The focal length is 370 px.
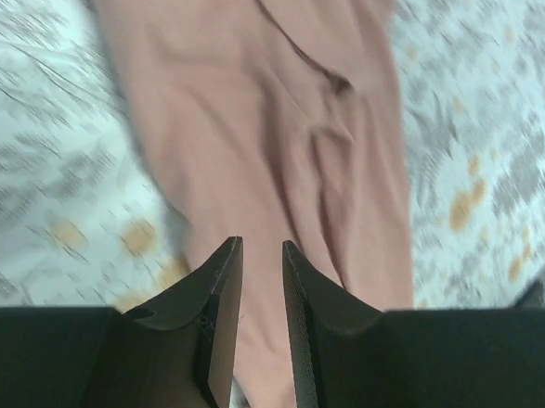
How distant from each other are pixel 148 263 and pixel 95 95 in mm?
97

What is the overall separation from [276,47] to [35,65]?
0.435ft

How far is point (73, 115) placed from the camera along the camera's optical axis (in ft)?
0.574

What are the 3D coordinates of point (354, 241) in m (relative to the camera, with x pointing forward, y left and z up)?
(0.309, -0.069, -0.032)

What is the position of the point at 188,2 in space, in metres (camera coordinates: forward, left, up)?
(0.196, 0.046, 0.110)

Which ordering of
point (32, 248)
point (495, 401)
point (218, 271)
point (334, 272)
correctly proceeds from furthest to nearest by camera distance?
1. point (334, 272)
2. point (32, 248)
3. point (218, 271)
4. point (495, 401)

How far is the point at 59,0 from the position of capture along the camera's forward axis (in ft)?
0.532

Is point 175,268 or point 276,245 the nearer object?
point 175,268

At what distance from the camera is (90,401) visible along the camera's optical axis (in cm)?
2.9

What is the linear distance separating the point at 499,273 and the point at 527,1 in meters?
0.348

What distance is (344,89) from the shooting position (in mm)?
268

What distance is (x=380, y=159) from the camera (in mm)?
307

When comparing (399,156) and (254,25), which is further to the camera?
(399,156)

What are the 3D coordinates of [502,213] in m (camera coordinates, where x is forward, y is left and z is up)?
(0.489, -0.307, -0.013)

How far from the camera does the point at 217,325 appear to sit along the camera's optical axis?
74 millimetres

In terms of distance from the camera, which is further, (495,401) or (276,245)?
(276,245)

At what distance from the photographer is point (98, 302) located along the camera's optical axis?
0.657 ft

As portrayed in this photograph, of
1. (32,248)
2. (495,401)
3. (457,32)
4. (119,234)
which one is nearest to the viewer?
(495,401)

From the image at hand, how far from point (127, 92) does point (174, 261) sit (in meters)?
0.101

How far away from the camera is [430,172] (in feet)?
1.204

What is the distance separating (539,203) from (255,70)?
1.783 feet

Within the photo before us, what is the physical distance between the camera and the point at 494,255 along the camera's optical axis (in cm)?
49.9

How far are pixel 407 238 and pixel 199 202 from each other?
21.7 centimetres
